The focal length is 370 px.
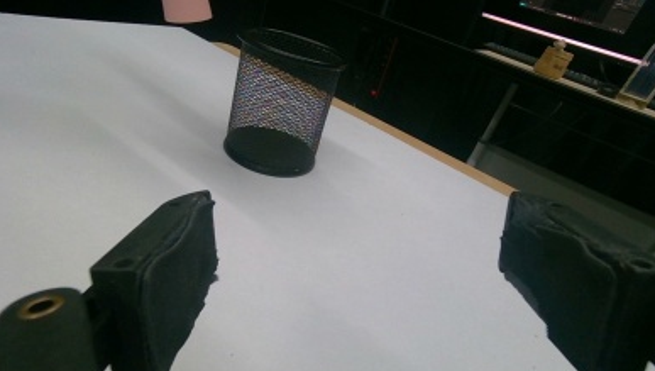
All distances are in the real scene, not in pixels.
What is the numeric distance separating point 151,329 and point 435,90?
179.5 cm

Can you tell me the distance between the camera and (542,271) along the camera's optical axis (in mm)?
76

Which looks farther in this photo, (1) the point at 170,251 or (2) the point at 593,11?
(2) the point at 593,11

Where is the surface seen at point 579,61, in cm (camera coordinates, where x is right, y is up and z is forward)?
(94.0, 46.1, 136.7)

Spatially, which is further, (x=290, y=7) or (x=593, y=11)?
(x=290, y=7)

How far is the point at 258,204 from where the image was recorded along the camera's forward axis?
26.7 centimetres

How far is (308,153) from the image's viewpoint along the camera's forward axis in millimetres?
311

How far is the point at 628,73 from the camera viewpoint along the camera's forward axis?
1.304m

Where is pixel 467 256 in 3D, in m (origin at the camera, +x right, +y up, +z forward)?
(0.109, -0.055, 0.286)

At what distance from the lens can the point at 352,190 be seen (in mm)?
323

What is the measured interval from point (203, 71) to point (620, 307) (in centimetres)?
49.8

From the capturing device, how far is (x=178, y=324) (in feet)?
0.244

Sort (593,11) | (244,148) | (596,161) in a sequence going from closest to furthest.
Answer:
1. (244,148)
2. (593,11)
3. (596,161)

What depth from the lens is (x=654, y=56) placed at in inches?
40.64

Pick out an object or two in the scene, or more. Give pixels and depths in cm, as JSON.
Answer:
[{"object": "cup", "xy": [281, 102], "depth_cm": 27.5}]

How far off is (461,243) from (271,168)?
16.6cm

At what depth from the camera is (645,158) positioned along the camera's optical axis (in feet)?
4.518

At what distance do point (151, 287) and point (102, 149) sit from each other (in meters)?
0.248
